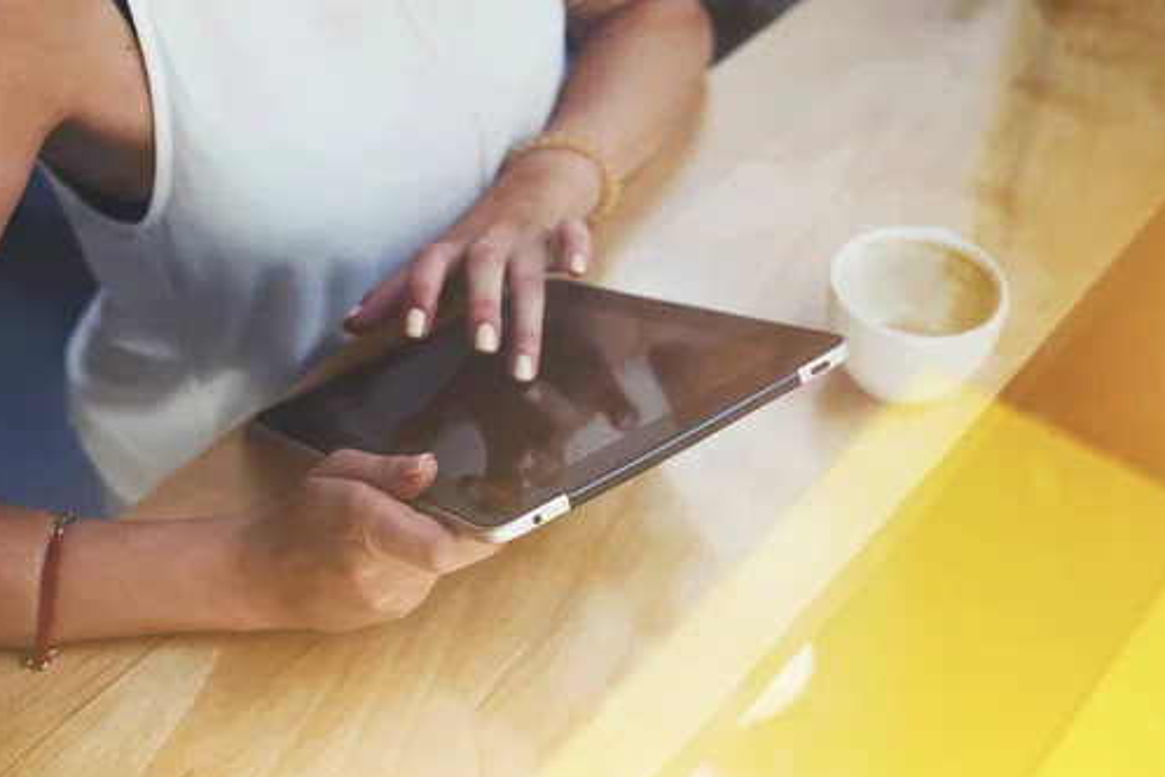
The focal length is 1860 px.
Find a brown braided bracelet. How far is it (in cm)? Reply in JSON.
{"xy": [47, 597], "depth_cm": 81.2}
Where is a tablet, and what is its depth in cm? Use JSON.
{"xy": [567, 410], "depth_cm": 82.8}
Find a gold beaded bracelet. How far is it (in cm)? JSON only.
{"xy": [590, 155], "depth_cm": 104.9}
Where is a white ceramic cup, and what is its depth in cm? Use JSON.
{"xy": [915, 310], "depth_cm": 91.0}
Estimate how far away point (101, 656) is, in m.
0.809
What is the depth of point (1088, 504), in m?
0.908
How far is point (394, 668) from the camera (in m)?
0.801
